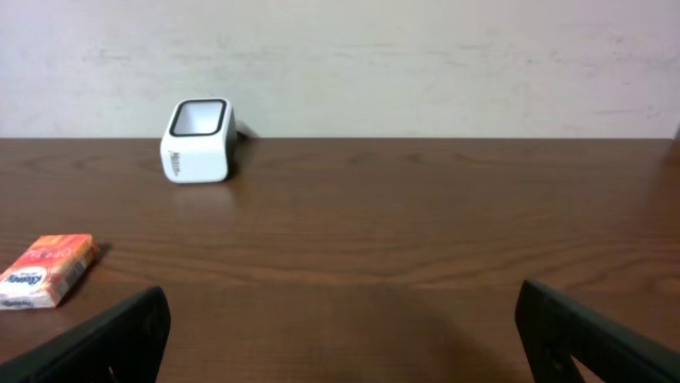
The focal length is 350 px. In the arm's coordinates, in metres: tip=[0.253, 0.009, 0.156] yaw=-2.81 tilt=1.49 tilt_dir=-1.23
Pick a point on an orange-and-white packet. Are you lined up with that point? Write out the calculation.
Orange-and-white packet: at (38, 278)
Where the gripper would land if it went straight down: below the picture
Offset right in the picture ≈ -0.262 m
Offset up in the picture ≈ 0.149 m
Picture right, in the arm's axes = (cos(yaw), sin(yaw)) = (cos(-2.81), sin(-2.81)) = (-0.946, -0.326)
Picture up, in the arm's axes = (-sin(yaw), cos(yaw)) = (0.326, -0.946)
Move = offset right × picture right + offset up × picture up = -0.262 × (-0.946, -0.326) + 0.149 × (0.326, -0.946) = (0.296, -0.056) m
New position = tip + move = (0.253, 0.009) + (0.296, -0.056) = (0.549, -0.047) m
Length of the move = √(0.296² + (-0.056)²) = 0.301 m
Lined up (within 0.02 m)? 0.301 ≥ 0.02, so no
